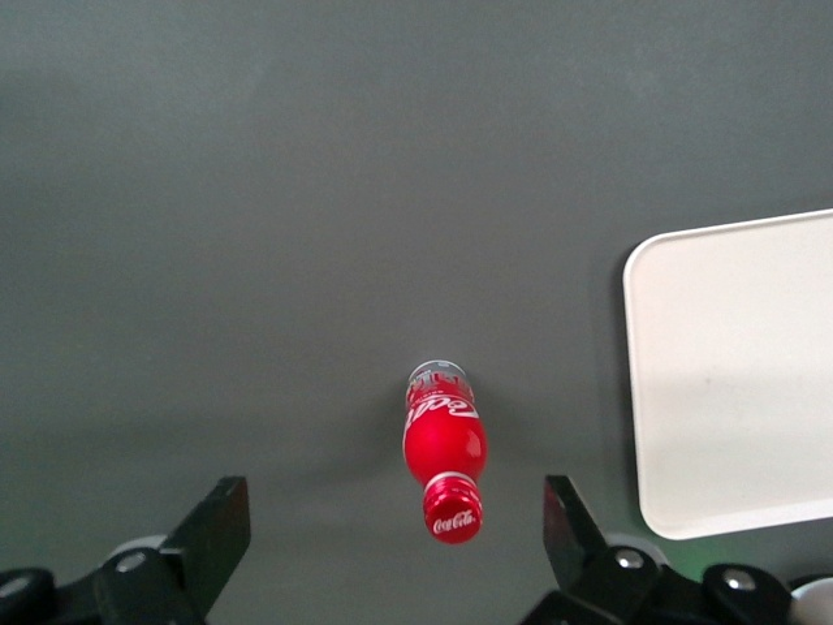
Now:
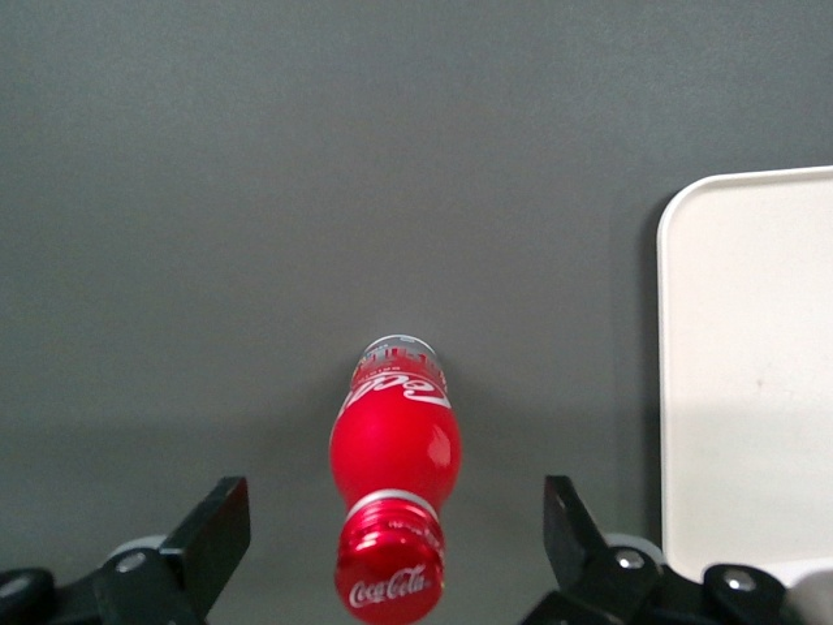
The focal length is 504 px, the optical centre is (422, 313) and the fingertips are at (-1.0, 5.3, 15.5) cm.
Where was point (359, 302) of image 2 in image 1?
[405, 336]
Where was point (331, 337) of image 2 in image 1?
[385, 363]
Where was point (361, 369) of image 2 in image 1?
[413, 389]
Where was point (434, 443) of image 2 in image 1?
[470, 442]
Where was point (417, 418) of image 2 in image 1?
[458, 427]
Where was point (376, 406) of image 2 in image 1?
[433, 421]
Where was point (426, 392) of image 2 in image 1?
[462, 409]
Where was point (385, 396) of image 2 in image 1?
[437, 414]
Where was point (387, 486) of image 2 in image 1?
[445, 470]
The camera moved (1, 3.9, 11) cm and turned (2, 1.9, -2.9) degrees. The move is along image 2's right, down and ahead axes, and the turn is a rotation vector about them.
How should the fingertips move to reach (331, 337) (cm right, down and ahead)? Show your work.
In image 1: (385, 363)
Lens distortion: small
Without the rotation = (385, 363) rotated by (-2, -1.9, 2.9) degrees = (365, 379)
Shift in y = 379 - 337 = 42 px
Pixels from centre = 379 - 313 = 66 px
Depth = (focal length · move down - pixels from centre · move ahead) / shift = (504 · 3.9 - 66 · 11) / 42 = (1965.6 - 726) / 42 = 1239.6 / 42 = 29.5 cm
Right of the camera = (x - centre x) · depth / focal length = (331 - 422) · 29.5 / 504 = -5.3 cm
Down from the camera = (y - centre y) · depth / focal length = (337 - 313) · 29.5 / 504 = 1.4 cm
Offset = (right, down, depth) - fingertips = (-5.3, 1.4, 29.5) - (-1.0, 5.3, 15.5) = (-4.3, -3.9, 14.0) cm
Between the fingers? no
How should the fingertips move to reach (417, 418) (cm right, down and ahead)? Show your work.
In image 1: (458, 427)
Lens distortion: small
Without the rotation = (458, 427) rotated by (-2, -1.9, 2.9) degrees = (435, 447)
Shift in y = 447 - 418 = 29 px
Pixels from centre = 447 - 313 = 134 px
Depth = (focal length · move down - pixels from centre · move ahead) / shift = (504 · 3.9 - 134 · 11) / 29 = (1965.6 - 1474) / 29 = 491.6 / 29 = 17.0 cm
Right of the camera = (x - centre x) · depth / focal length = (417 - 422) · 17.0 / 504 = -0.2 cm
Down from the camera = (y - centre y) · depth / focal length = (418 - 313) · 17.0 / 504 = 3.5 cm
Offset = (right, down, depth) - fingertips = (-0.2, 3.5, 17.0) - (-1.0, 5.3, 15.5) = (0.8, -1.8, 1.5) cm
Between the fingers? no
